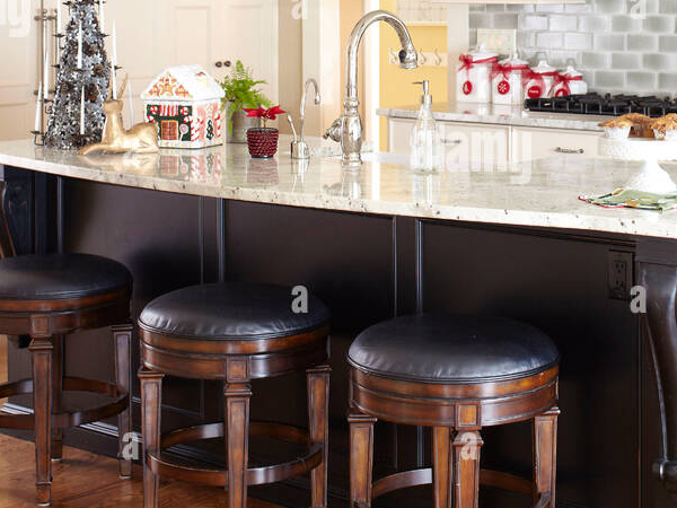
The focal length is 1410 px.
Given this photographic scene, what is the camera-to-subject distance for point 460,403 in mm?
2986

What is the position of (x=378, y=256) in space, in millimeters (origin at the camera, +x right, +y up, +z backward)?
(106, -7, -3694)

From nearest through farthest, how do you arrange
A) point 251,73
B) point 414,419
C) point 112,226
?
1. point 414,419
2. point 112,226
3. point 251,73

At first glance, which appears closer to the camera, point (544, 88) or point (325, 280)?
point (325, 280)

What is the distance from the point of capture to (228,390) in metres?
3.46

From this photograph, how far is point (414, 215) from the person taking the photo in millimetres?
3229

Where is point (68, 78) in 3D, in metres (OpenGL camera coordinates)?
(-0.85, 0.56, -4.54)

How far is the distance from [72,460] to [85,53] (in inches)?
50.6

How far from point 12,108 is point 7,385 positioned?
2.07 m

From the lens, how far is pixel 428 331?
3155 mm

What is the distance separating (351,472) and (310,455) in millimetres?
352

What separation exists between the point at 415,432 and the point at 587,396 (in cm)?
50

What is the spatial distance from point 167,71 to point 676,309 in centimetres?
210

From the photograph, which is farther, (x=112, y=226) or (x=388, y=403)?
(x=112, y=226)

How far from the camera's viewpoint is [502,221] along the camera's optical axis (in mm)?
3086

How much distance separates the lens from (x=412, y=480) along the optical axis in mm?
3458

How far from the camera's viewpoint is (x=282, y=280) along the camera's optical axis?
3954 mm

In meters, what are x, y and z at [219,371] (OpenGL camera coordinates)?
(-0.28, -0.28, -3.44)

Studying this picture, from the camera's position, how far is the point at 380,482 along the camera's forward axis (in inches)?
134

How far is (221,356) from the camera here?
11.2 feet

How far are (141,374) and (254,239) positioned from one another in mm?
566

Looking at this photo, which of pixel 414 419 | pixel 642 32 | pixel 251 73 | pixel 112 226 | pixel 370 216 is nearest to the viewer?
pixel 414 419

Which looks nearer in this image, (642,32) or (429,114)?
(429,114)
